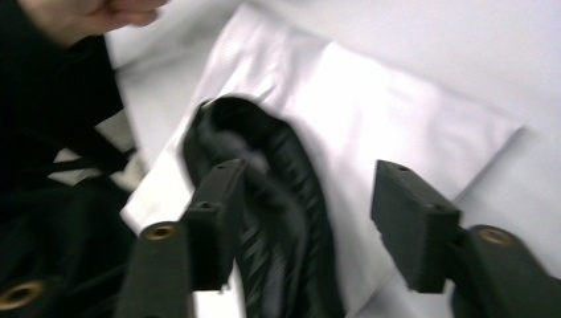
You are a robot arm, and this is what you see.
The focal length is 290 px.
The distance between the camera and the spot at (520,45) comes out to 167 mm.
The distance from the camera to the spot at (441,36) exceeds that to the spot at (224,249) by 121 mm.
The garment at (369,85) is at a depth of 201 mm.
The range offset of the spot at (479,16) beyond the spot at (290,284) is 56 mm.
Measured from the camera, the spot at (394,35) sits behind the black cloth at (278,153) by 32 mm.
